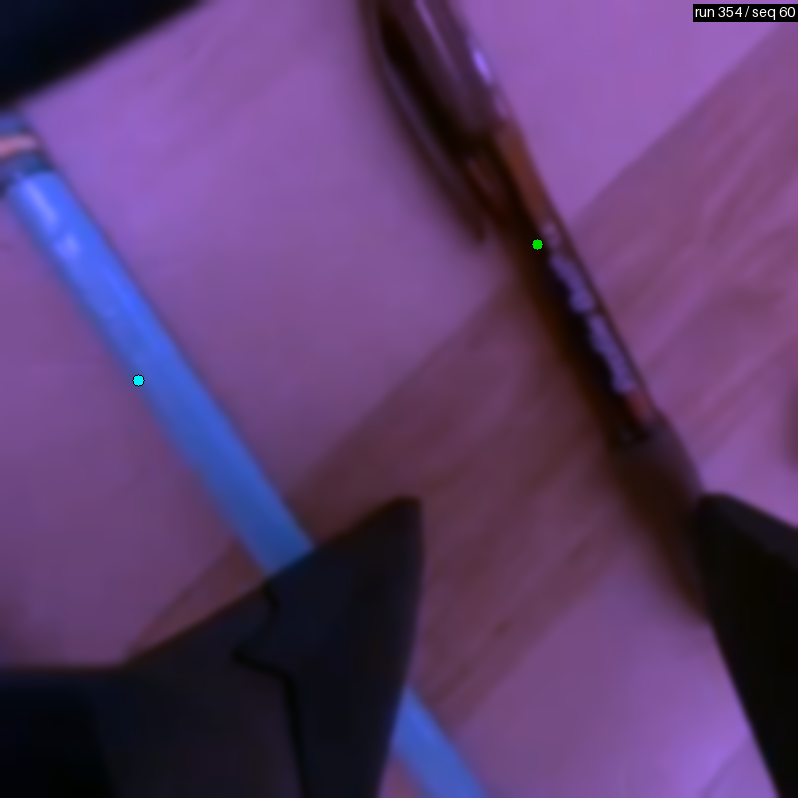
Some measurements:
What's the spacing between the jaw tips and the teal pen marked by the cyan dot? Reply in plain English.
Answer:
Around 0.063 m to the teal pen marked by the cyan dot.
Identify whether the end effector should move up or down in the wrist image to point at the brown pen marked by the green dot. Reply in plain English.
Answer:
Go up to aim at the brown pen marked by the green dot.
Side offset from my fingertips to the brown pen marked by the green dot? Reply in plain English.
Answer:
My estimate is 0.004 m left.
